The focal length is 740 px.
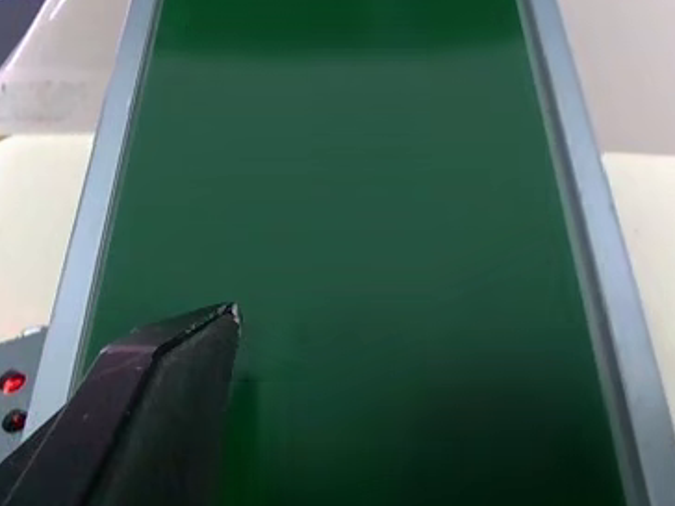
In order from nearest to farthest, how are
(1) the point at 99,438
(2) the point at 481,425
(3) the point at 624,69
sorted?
(1) the point at 99,438 < (2) the point at 481,425 < (3) the point at 624,69

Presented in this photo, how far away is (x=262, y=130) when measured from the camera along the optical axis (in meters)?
0.142

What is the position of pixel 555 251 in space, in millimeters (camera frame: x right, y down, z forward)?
(37, 0, 123)

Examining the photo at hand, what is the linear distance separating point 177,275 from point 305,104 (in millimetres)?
43

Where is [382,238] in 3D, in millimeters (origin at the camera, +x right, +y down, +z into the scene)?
(8, -2, 125)

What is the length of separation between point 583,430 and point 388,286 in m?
0.038

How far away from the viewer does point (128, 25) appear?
6.40 inches

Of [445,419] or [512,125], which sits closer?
[445,419]

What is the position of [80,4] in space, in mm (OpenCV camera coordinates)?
(-86, -84, 263)

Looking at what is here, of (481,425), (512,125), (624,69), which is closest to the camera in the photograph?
(481,425)

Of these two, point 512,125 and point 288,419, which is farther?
point 512,125

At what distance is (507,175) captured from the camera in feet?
0.432

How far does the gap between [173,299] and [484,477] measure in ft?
0.190

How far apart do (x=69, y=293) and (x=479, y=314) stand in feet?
0.218

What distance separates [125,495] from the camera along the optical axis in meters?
0.066

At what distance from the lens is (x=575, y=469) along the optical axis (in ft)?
0.328

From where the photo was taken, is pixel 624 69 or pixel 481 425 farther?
pixel 624 69

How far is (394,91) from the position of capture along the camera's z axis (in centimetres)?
14.6

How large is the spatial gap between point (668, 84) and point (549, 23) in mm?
76

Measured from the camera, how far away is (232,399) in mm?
110

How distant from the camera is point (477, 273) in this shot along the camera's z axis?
0.121 meters

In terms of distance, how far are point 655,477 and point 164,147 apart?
0.340 ft

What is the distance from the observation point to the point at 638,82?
0.219m
